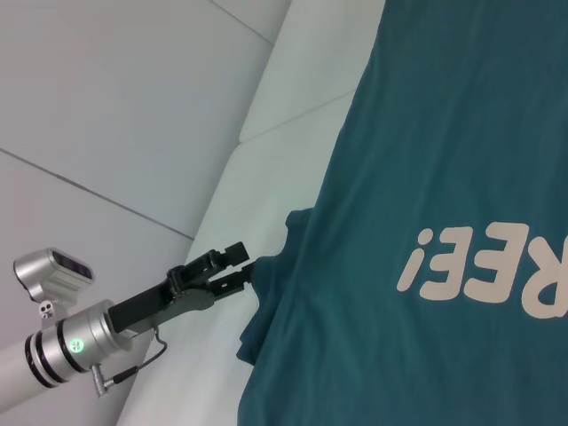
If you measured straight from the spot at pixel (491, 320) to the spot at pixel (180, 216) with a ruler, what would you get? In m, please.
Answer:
0.653 m
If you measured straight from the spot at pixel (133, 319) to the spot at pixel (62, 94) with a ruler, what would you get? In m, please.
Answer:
0.448 m
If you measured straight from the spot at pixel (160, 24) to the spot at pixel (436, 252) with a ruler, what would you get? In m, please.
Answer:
0.645 m
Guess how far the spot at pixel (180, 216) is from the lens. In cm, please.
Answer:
90.3 cm
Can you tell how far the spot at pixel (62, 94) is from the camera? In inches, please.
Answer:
31.3 in
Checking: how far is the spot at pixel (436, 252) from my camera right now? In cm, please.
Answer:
39.2 cm
